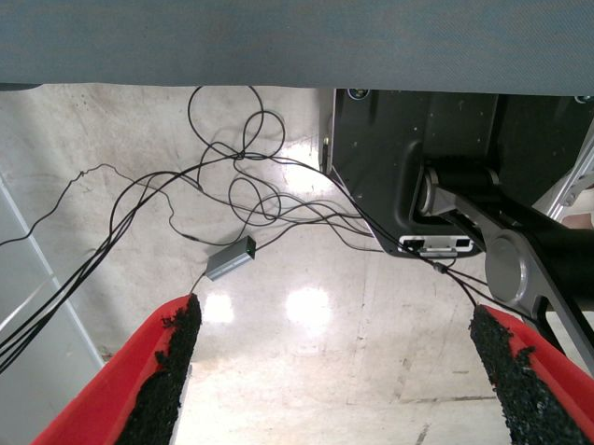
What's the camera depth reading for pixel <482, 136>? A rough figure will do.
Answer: 882 mm
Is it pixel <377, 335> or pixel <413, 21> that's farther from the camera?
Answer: pixel <377, 335>
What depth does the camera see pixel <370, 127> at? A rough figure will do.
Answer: 859 mm
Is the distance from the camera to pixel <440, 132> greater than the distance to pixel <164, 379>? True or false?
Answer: true
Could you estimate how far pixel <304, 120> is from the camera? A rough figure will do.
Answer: 1132 mm
